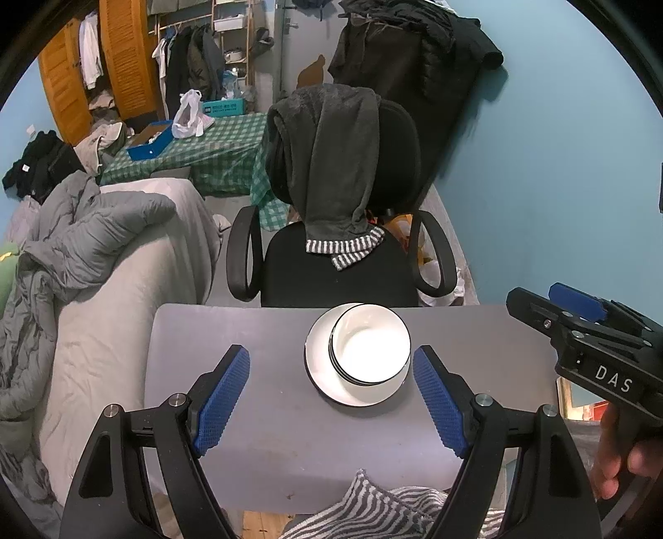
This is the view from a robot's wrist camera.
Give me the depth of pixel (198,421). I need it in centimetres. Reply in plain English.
The depth is 6.8 centimetres.

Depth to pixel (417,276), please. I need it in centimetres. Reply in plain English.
Approximately 74.8 centimetres.

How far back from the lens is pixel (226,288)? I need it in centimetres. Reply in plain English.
Its depth is about 113.3 centimetres.

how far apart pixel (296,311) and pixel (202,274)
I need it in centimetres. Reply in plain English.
Roughly 82.3 centimetres in a straight line.

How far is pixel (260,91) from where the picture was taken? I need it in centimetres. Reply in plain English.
172.3 centimetres.

